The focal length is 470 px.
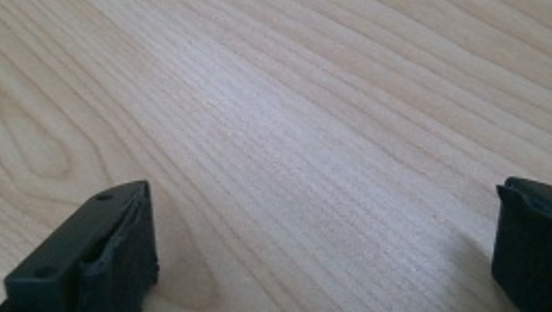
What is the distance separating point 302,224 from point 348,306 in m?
0.02

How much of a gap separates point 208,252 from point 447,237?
54mm

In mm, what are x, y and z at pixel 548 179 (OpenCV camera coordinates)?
(67, 6, 113)

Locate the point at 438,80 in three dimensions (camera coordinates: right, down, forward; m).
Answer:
(0.045, -0.021, 0.130)

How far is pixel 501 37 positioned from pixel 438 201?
0.06m

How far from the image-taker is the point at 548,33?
0.14 m

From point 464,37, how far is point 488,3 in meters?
0.02

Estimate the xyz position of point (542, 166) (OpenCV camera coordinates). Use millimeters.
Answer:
(66, 3, 115)

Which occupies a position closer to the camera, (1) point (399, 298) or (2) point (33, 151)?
(1) point (399, 298)

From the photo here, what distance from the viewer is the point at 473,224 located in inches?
4.21

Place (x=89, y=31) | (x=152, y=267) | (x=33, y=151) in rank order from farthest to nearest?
(x=89, y=31) → (x=33, y=151) → (x=152, y=267)

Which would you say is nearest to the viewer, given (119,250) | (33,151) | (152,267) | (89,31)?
(119,250)

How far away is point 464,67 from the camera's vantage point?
0.434ft

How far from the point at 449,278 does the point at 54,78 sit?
115mm

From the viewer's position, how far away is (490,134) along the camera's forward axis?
0.394 feet

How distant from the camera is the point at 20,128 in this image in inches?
4.88

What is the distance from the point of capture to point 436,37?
0.455 feet

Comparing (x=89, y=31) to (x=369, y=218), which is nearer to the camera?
(x=369, y=218)

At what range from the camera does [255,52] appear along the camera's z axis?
5.39 inches

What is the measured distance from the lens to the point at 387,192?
11.2cm

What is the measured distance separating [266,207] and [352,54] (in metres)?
0.05

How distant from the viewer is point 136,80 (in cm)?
13.2

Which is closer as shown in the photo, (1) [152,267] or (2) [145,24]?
(1) [152,267]
